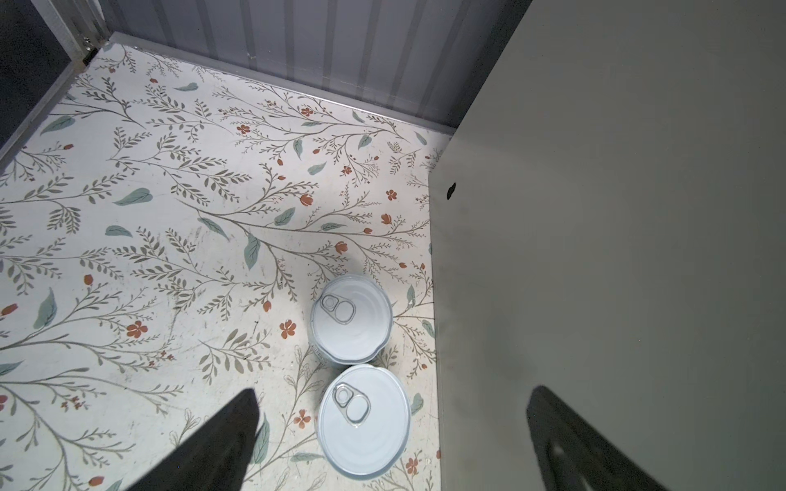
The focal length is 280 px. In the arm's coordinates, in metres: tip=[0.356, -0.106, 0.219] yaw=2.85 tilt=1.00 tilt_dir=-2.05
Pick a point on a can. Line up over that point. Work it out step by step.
Can: pixel (364, 420)
Spot straight below the gripper: (339, 408)
Gap right in the picture ~ 0.019 m
Gap up in the picture ~ -0.009 m
Picture right, in the arm's axes = (cos(yaw), sin(yaw)) = (cos(2.85), sin(2.85)) = (-0.958, 0.287)
Picture up, in the arm's axes = (-sin(yaw), cos(yaw)) = (-0.287, -0.958)
Move = gap right * picture right + gap up * picture up = 0.019 * (-0.958, 0.287) + (-0.009) * (-0.287, -0.958) = (-0.016, 0.014) m
Target = tip + move = (0.356, -0.106) + (-0.016, 0.014) = (0.340, -0.092) m
Length of the move = sqrt((-0.016)**2 + 0.014**2) = 0.021 m
Lined up already (within 0.02 m)? 0.021 >= 0.02, so no
